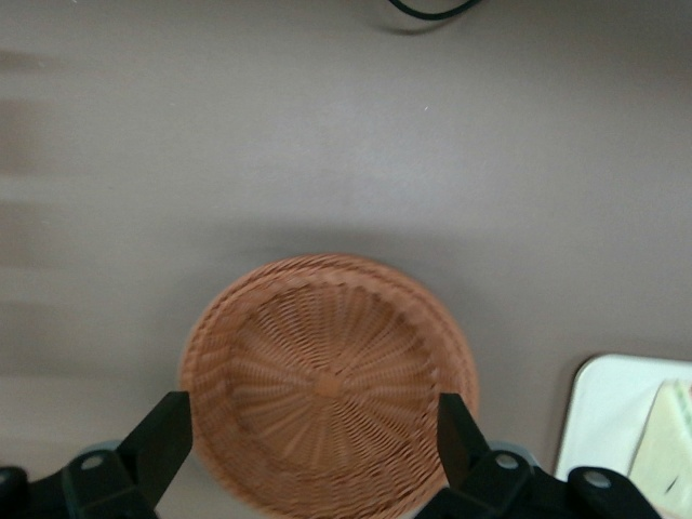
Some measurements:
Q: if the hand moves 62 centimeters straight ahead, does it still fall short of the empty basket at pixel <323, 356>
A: No.
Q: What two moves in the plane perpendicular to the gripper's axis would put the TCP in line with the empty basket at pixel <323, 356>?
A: Left: 1.3 centimeters, then down: 8.9 centimeters.
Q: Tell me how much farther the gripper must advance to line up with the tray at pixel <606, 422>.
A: 27.2 centimeters.
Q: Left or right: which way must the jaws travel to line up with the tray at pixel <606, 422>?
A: Right.
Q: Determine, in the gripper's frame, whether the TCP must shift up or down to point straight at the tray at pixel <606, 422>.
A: Down.
